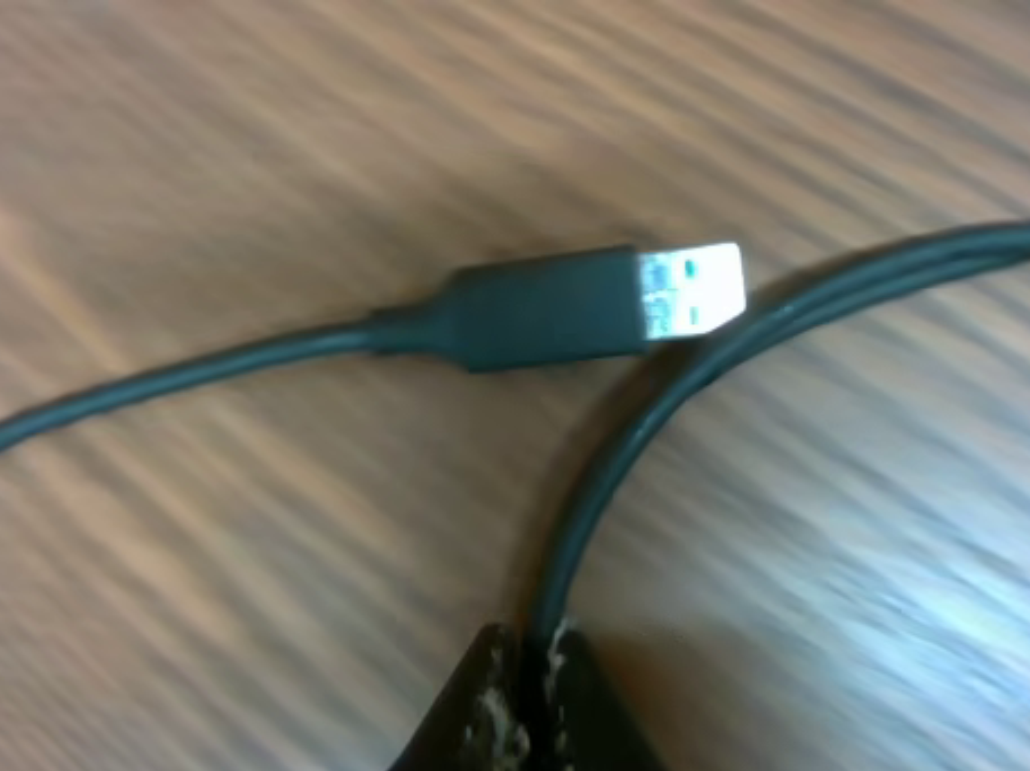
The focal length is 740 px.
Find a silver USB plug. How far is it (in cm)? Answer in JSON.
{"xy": [693, 282], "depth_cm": 9.8}
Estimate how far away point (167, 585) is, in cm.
10.9
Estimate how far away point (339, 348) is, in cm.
10.6
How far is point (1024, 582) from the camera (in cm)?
9.3
